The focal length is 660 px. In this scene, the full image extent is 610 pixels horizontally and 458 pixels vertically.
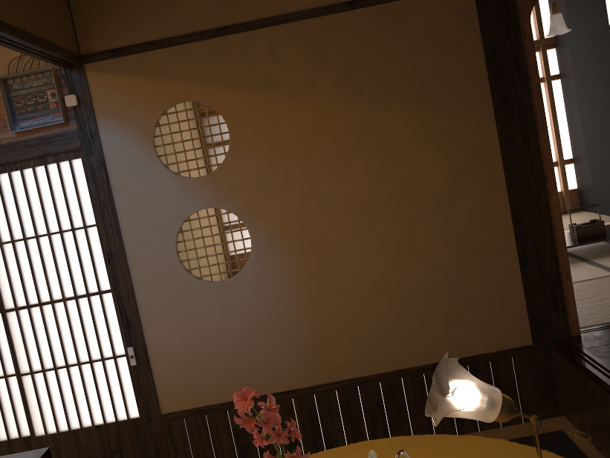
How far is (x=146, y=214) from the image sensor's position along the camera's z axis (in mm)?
3649

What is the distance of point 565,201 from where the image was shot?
25.7 feet

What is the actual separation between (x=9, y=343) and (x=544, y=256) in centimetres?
305

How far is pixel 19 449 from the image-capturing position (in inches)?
152

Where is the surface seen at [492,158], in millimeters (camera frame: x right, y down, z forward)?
(1031, -385, 3613)

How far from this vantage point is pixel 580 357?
344 centimetres

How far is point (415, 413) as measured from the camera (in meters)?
3.77

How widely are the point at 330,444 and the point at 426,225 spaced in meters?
1.36

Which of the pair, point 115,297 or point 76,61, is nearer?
point 76,61

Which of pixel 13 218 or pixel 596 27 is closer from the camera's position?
pixel 13 218

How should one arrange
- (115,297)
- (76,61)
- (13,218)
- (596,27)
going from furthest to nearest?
(596,27)
(13,218)
(115,297)
(76,61)

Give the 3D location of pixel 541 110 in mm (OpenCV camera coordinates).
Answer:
(1286, -645, 3583)

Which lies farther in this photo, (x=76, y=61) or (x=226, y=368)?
(x=226, y=368)

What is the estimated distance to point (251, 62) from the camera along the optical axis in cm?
356

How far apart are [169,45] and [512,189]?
2027 millimetres

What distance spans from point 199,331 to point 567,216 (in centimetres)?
539

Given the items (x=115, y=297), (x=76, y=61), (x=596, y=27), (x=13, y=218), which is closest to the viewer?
(x=76, y=61)

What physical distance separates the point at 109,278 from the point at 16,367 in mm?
751

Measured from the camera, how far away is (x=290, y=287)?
369cm

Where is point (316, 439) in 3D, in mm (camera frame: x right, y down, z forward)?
(63, 1203, 3788)

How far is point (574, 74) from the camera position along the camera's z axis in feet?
24.0

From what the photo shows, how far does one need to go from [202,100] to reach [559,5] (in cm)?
539

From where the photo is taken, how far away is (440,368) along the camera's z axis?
4.74 m
